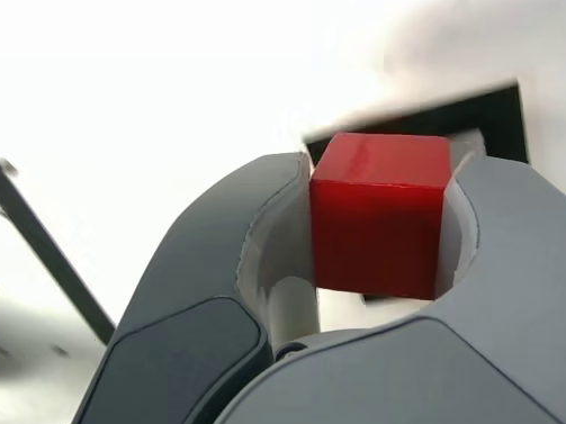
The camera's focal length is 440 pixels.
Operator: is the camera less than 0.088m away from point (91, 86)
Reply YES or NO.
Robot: NO
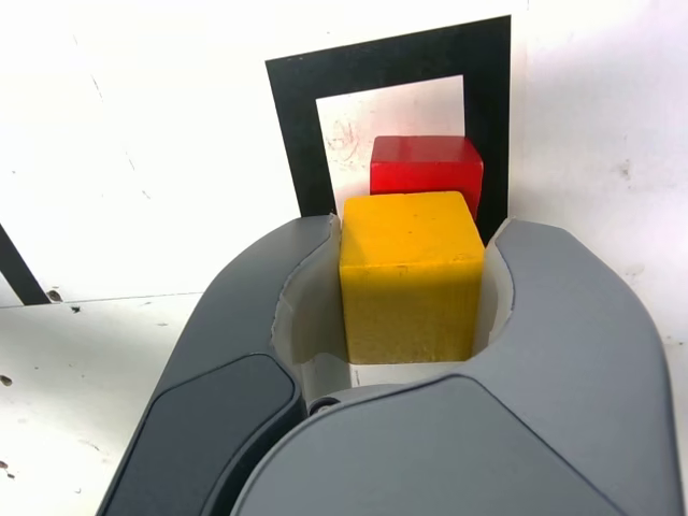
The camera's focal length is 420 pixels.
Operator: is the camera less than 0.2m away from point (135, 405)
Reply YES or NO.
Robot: NO
